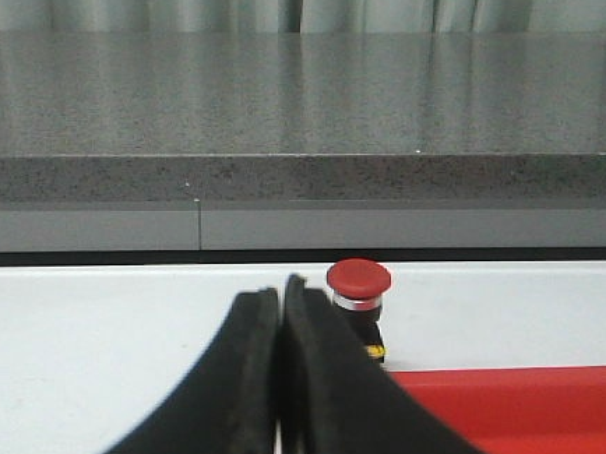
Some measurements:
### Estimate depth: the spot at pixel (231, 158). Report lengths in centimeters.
53.5 cm

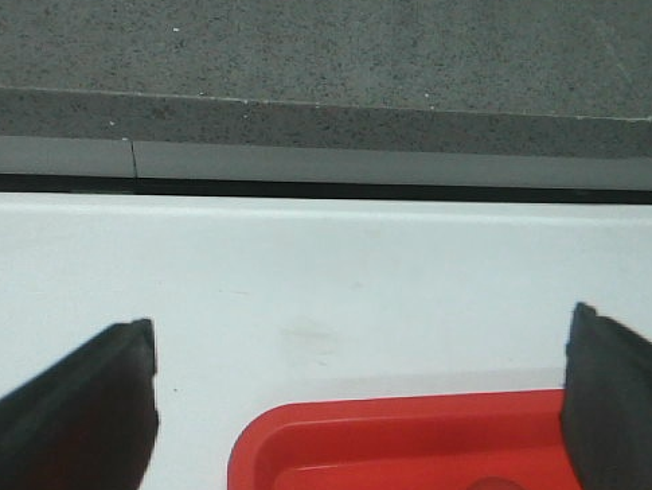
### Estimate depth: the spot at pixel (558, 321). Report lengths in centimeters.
46.5 cm

